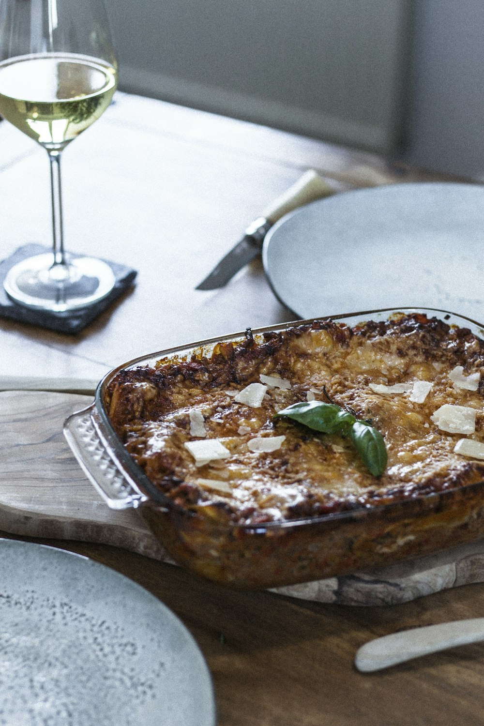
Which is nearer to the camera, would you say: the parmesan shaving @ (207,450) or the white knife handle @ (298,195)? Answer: The parmesan shaving, it seems.
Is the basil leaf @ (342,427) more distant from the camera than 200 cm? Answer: No
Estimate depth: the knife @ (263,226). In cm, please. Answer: The camera is 109.3 cm from the knife @ (263,226).
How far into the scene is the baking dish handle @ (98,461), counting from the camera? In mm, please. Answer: I'd estimate 756 mm.
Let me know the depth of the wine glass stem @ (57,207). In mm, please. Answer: 1017 mm from the camera.
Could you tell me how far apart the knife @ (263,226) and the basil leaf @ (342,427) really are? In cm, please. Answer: roughly 35.6 cm
